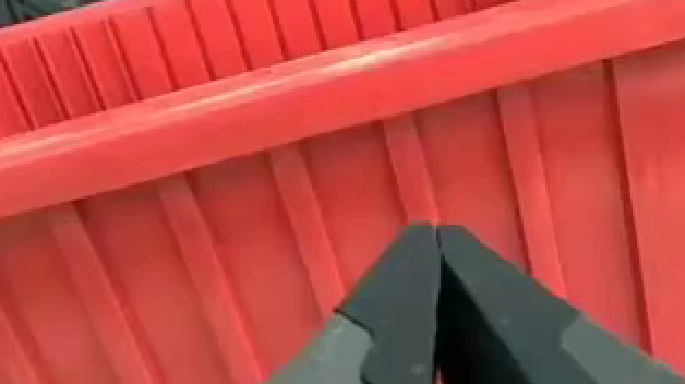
Estimate the distance from the camera to the spot at pixel [548, 190]. Use centimeters. Reply in plain English.

Maybe 14.6 cm.

Estimate the distance from the camera to the spot at pixel [151, 372]. Use centimeters. Reply in plain English.

Maybe 16.3 cm.

Estimate the distance from the camera to the spot at pixel [273, 254]. Use centimeters. Reply in plain English.

Maybe 15.3 cm.

Estimate the distance from the camera to the spot at pixel [147, 315]. Use centimeters. Reply in plain English.

Maybe 15.8 cm.

